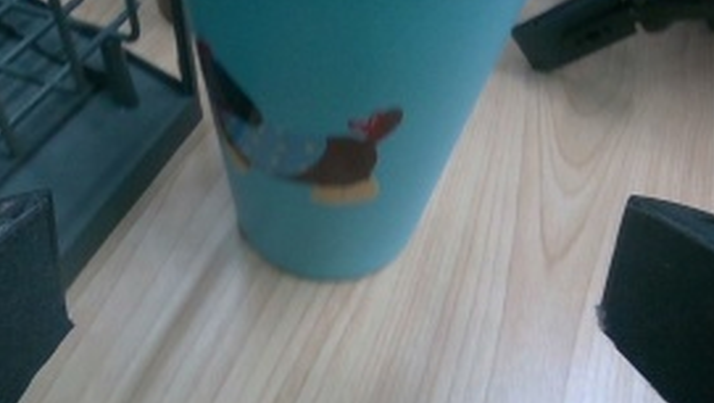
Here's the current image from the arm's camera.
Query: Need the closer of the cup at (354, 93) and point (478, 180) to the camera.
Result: the cup at (354, 93)
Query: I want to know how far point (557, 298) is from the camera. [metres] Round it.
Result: approximately 0.18 m
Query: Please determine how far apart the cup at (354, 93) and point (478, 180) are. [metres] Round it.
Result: approximately 0.11 m
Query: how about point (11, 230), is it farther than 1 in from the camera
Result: yes
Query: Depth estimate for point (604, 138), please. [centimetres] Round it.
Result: approximately 23 cm
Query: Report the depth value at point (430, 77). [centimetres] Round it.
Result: approximately 11 cm
